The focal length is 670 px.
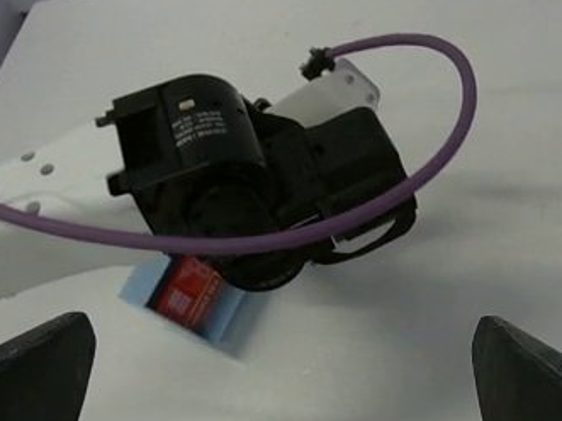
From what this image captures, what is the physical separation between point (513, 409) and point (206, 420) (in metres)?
0.468

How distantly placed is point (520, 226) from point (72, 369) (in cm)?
44.2

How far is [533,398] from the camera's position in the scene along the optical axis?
0.350 ft

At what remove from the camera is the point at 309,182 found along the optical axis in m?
0.354

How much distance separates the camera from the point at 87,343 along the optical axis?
0.149 m

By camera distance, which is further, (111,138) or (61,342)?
(111,138)

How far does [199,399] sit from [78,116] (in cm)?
43.6

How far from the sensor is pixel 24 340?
124 mm

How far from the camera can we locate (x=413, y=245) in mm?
547

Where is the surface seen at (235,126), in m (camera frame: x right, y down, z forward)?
(-0.022, -0.041, 0.333)

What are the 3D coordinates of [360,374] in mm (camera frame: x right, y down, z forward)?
(62, 128, 511)

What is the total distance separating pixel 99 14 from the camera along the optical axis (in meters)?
0.946

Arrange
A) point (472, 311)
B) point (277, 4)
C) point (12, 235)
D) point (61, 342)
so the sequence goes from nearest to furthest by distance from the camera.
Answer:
point (61, 342)
point (12, 235)
point (472, 311)
point (277, 4)

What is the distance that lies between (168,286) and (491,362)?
416mm

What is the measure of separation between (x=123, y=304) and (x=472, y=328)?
1.123 ft

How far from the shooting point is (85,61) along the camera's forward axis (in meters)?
0.903

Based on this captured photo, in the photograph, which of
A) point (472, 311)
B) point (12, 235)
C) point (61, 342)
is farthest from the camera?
point (472, 311)

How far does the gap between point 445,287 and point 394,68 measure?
243mm

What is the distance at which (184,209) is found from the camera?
0.319 meters

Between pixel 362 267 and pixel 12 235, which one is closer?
pixel 12 235

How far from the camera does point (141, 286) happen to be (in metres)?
0.563

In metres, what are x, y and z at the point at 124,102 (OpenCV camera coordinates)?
(-0.080, -0.055, 0.347)
